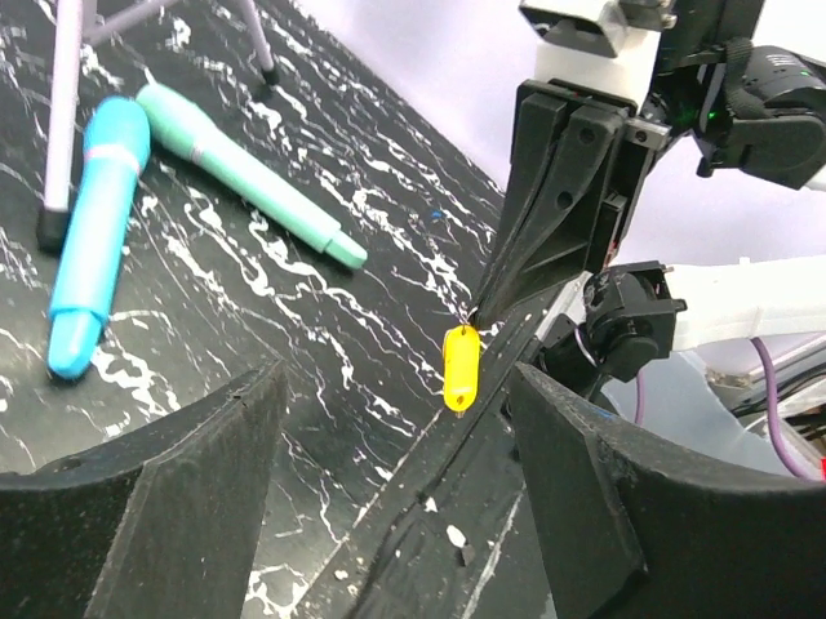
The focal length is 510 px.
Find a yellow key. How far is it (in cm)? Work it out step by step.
Position in the image: (462, 344)
Opposite edges: (462, 325), (462, 413)
Apparent size = 413 - 325 = 88 px
True size ~ 4.9 cm
Distance from the camera = focal length * true size / apparent size = 510 * 4.9 / 88 = 28.4 cm
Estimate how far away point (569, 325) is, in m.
0.603
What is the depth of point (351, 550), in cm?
33.0
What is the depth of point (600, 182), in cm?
26.1
